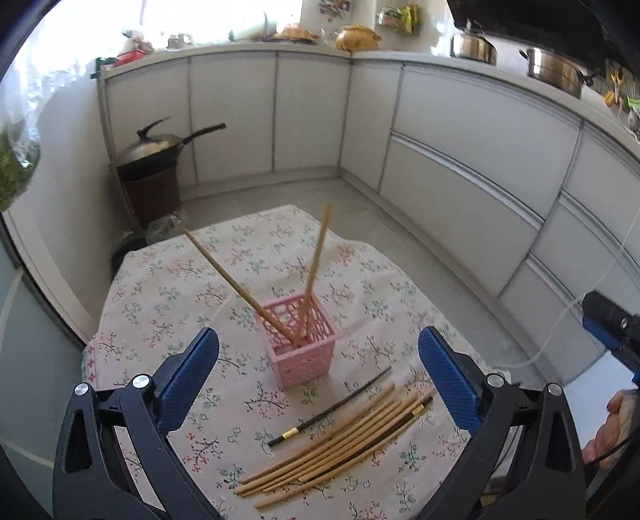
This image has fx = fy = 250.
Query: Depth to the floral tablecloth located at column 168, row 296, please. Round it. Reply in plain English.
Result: The floral tablecloth located at column 168, row 296 lies at roughly 38 cm from the camera.
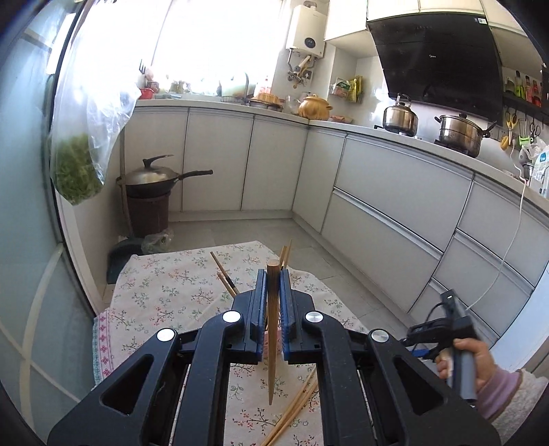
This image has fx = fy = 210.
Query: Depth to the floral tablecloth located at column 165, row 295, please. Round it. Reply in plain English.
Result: The floral tablecloth located at column 165, row 295 lies at roughly 45 cm from the camera.
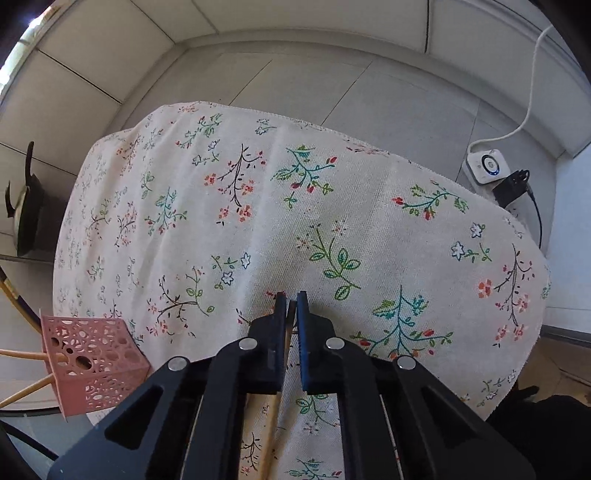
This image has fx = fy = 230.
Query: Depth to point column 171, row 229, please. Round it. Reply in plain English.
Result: Point column 171, row 229 lies at roughly 17 cm from the camera.
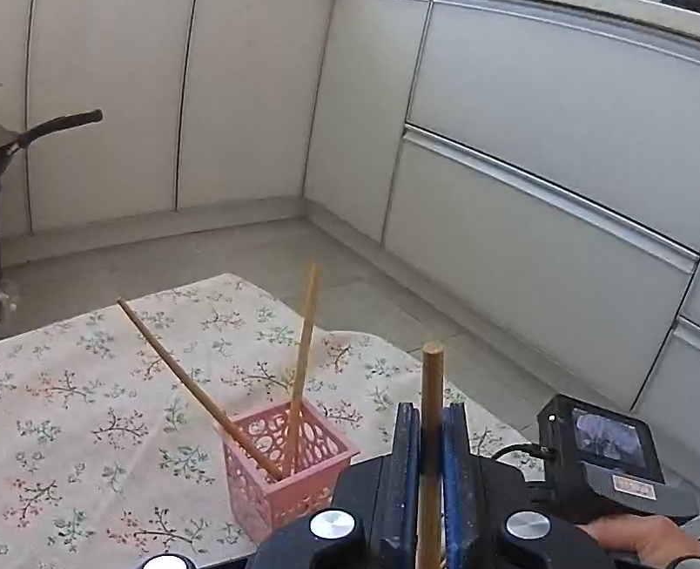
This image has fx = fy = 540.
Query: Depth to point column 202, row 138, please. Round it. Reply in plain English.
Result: Point column 202, row 138 lies at roughly 135 cm from the camera.
